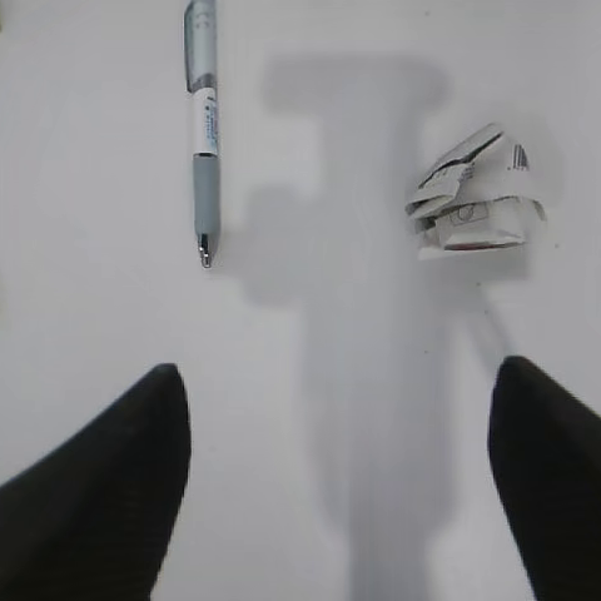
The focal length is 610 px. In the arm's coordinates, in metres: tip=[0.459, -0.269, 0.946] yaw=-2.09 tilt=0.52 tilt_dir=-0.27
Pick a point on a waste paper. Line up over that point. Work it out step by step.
Waste paper: at (476, 200)
Where the gripper would land: (385, 359)
Error right in the image: about 0.041 m
Error up in the image: about 0.071 m
Image right, in the arm's axes = (cos(yaw), sin(yaw)) = (cos(-2.09), sin(-2.09)) = (-0.496, -0.868)
Image up, in the arm's axes = (-sin(yaw), cos(yaw)) = (0.868, -0.496)
Move = error right * image right + error up * image up = 0.041 * (-0.496, -0.868) + 0.071 * (0.868, -0.496) = (0.041, -0.071) m
New position = tip + move = (0.459, -0.269) + (0.041, -0.071) = (0.500, -0.340) m
Length of the move = sqrt(0.041^2 + (-0.071)^2) = 0.082 m
Already lined up (within 0.02 m)? 0.082 >= 0.02, so no
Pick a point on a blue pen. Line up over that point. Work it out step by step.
Blue pen: at (202, 124)
Where the gripper would land: (385, 359)
Error right in the image: about -0.085 m
Error up in the image: about 0.111 m
Image right, in the arm's axes = (cos(yaw), sin(yaw)) = (cos(-2.09), sin(-2.09)) = (-0.496, -0.868)
Image up, in the arm's axes = (-sin(yaw), cos(yaw)) = (0.868, -0.496)
Move = error right * image right + error up * image up = -0.085 * (-0.496, -0.868) + 0.111 * (0.868, -0.496) = (0.139, 0.019) m
New position = tip + move = (0.459, -0.269) + (0.139, 0.019) = (0.598, -0.250) m
Length of the move = sqrt(0.139^2 + 0.019^2) = 0.140 m
Already lined up (within 0.02 m)? 0.140 >= 0.02, so no
